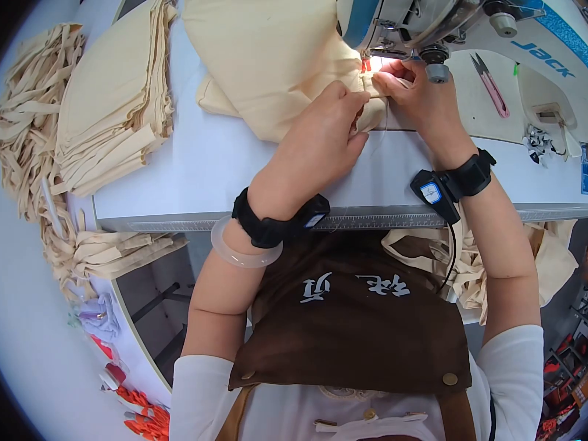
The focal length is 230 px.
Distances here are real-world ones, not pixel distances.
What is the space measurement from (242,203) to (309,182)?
0.199 feet

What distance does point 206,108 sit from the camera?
245 mm

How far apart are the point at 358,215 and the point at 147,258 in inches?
20.75

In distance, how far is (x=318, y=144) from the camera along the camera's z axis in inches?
6.85

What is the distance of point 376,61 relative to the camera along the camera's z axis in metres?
0.209

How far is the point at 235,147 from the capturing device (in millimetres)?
278

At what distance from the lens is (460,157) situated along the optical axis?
0.171m

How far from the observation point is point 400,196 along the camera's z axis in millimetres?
250

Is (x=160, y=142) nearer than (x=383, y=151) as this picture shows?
No

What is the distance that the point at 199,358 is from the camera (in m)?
0.197

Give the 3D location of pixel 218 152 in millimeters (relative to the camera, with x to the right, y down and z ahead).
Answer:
(-102, -90, 282)

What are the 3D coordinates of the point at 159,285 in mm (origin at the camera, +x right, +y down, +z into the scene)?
(-916, 435, 1287)

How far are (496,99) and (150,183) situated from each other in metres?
0.539

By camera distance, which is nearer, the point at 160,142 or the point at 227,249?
the point at 227,249

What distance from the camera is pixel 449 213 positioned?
0.700 feet

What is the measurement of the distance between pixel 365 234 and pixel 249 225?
0.318 m

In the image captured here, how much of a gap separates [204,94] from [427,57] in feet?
0.806

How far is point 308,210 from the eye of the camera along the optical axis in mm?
226

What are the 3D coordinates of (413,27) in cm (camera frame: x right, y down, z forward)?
(7.4, -12.6, 9.0)

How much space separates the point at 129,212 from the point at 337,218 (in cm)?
35.7
